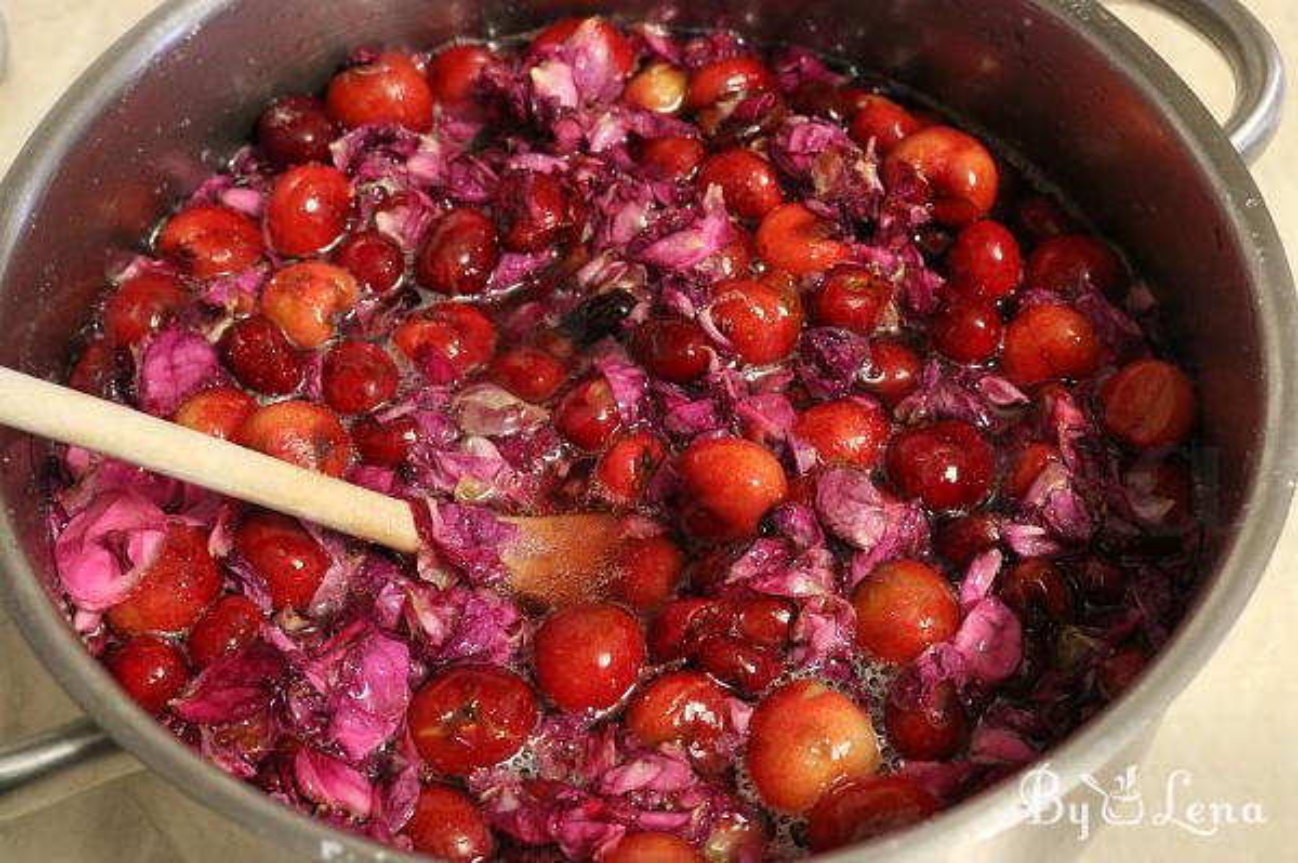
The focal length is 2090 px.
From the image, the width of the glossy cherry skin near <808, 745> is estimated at 0.9 inches.
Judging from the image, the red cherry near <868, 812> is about 0.9 inches long.
